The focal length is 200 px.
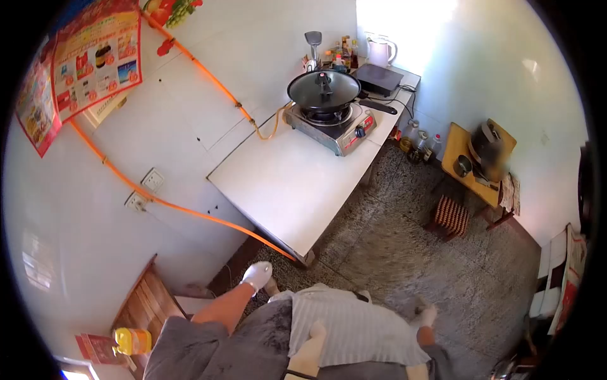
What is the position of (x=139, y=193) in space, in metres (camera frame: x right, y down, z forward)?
(-0.627, 0.009, 0.580)

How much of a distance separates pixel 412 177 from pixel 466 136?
66.4cm

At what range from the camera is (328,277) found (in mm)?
1268

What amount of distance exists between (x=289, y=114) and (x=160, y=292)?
3.583 feet

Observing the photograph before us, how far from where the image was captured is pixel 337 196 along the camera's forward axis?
0.752m

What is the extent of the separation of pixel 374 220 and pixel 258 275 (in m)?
1.139

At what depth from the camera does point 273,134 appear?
2.913 ft

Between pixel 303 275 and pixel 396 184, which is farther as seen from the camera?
pixel 396 184

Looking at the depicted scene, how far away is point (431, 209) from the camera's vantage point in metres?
1.389

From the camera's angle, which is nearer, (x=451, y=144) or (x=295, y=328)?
(x=295, y=328)

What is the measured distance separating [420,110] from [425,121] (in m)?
0.118

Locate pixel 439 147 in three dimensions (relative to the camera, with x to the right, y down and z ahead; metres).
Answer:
(1.390, -0.425, 1.510)

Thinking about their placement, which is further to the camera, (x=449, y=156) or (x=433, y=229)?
(x=433, y=229)

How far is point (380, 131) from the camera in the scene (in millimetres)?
875

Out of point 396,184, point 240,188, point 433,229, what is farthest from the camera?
point 396,184

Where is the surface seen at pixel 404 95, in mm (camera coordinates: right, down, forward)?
(690, -621, 1019)

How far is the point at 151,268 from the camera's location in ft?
2.383

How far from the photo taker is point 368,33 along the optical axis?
113.8 centimetres

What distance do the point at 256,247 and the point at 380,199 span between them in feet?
3.487

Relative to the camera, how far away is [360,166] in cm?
78.1

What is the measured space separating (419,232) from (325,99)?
1248 mm

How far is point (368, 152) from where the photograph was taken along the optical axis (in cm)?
80.8

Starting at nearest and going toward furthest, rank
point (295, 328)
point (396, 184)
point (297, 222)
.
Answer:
1. point (295, 328)
2. point (297, 222)
3. point (396, 184)
